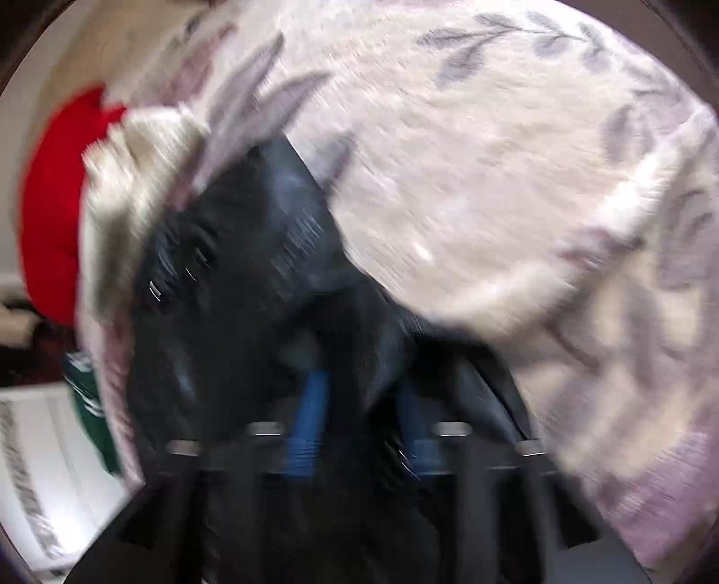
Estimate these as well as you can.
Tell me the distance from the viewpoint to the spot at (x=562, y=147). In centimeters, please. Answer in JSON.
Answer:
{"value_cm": 10.0}
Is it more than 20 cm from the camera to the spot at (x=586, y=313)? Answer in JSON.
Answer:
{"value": false}
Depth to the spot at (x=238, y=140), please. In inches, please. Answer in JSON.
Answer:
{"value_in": 7.6}
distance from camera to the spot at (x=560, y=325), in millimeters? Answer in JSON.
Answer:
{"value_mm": 103}
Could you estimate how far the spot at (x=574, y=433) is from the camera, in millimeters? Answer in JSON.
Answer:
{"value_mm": 93}
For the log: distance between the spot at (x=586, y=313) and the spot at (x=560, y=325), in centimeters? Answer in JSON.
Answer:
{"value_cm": 1.5}
